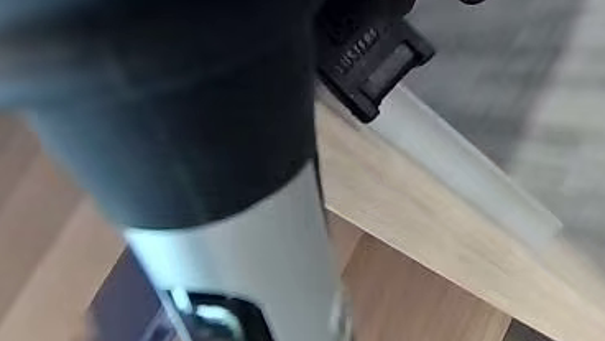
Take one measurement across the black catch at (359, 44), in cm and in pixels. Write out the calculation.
True size ≈ 2.3 cm
Edge pixels: (323, 83), (389, 12)
Size in pixels = √((389 - 323)² + (83 - 12)²) = 97 px
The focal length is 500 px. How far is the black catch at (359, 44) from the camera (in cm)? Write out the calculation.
Depth = focal length · true size / size in pixels = 500 · 2.3 / 97 = 11.9 cm
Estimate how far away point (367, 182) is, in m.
0.19
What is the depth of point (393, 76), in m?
0.12
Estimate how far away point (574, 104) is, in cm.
96.5
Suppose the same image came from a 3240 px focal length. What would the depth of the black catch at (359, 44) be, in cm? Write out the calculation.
Depth = focal length · true size / size in pixels = 3240 · 2.3 / 97 = 76.8 cm
